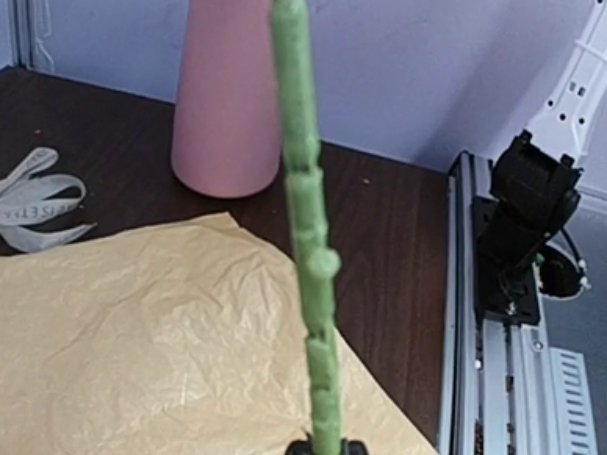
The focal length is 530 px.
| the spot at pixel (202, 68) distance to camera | 0.474 m |
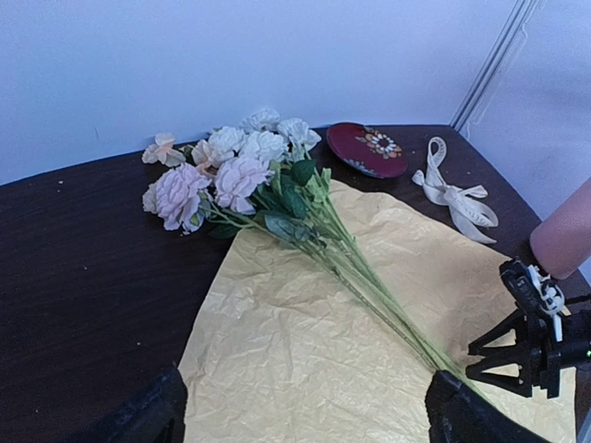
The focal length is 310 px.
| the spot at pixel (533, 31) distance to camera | 0.521 m |
